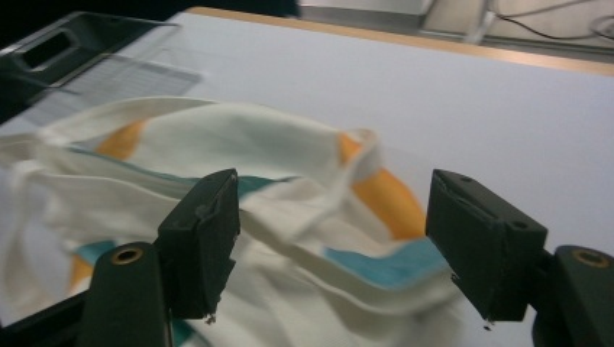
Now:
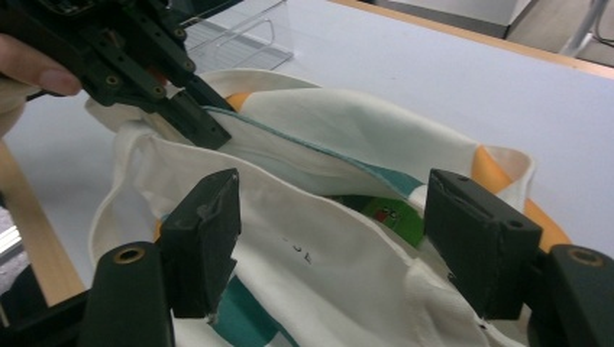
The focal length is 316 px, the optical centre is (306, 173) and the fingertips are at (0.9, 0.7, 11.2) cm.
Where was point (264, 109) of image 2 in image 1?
[160, 132]
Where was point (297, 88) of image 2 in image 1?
[189, 109]
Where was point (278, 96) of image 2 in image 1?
[171, 118]
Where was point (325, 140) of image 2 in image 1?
[219, 151]
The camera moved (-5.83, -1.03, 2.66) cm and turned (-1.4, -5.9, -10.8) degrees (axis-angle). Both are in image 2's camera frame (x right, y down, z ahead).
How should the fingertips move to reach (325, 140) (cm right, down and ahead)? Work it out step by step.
In image 1: (219, 151)
Lens distortion: small
Without the rotation = (219, 151) rotated by (1.4, 5.9, 10.8) degrees = (259, 131)
Shift in x = 259 - 325 = -66 px
Pixels from centre = 259 - 306 = -47 px
Depth = (focal length * move right - pixels from centre * move ahead) / shift = (316 * (-5.83) - (-47) * 2.66) / (-66) = (-1842.28 - (-125.02)) / (-66) = -1717.26 / (-66) = 26.0 cm
Right of the camera = (x - centre x) * depth / focal length = (325 - 306) * 26.0 / 316 = 1.6 cm
Down from the camera = (y - centre y) * depth / focal length = (140 - 173) * 26.0 / 316 = -2.7 cm
Offset = (right, down, depth) - fingertips = (1.6, -2.7, 26.0) - (0.9, 0.7, 11.2) = (0.7, -3.4, 14.8) cm
If I closed now, would that point be between the fingertips? no
